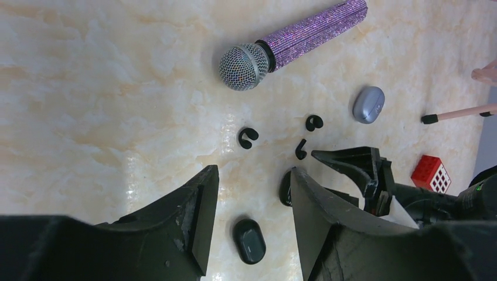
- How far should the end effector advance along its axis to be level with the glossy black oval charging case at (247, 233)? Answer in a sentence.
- Projected onto the approach axis, the distance from the fingertips to the glossy black oval charging case at (247, 233) comes to 3.8 centimetres.
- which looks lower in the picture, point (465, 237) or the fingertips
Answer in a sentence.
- In the picture, point (465, 237) appears lower than the fingertips.
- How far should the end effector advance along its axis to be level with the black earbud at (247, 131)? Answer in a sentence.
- Projected onto the approach axis, the distance from the fingertips to the black earbud at (247, 131) comes to 13.4 centimetres.
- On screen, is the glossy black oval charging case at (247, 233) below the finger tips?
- Yep.
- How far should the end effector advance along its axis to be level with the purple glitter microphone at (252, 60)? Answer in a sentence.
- Projected onto the approach axis, the distance from the fingertips to the purple glitter microphone at (252, 60) comes to 15.2 centimetres.
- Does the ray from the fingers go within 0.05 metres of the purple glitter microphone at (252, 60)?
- Yep
